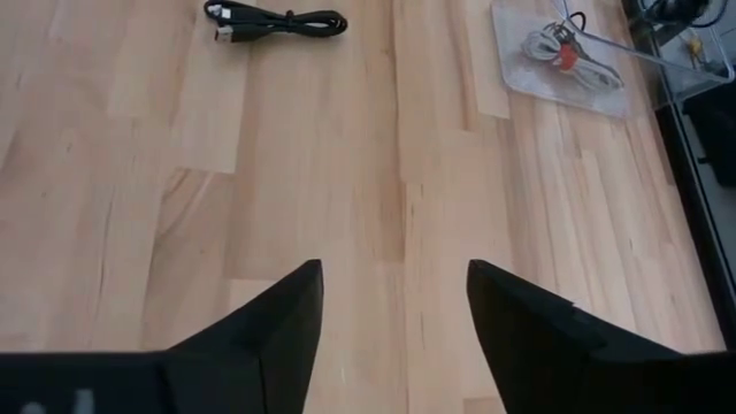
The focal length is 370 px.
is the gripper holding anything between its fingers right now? No, there's nothing between the fingers.
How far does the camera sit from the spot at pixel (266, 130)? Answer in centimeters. 30.4 centimeters
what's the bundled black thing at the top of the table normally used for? It's a cable for charging devices or transferring data.
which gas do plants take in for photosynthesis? Carbon dioxide
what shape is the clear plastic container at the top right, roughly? Rectangular with rounded corners
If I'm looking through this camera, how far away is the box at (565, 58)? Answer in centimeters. 43.6 centimeters
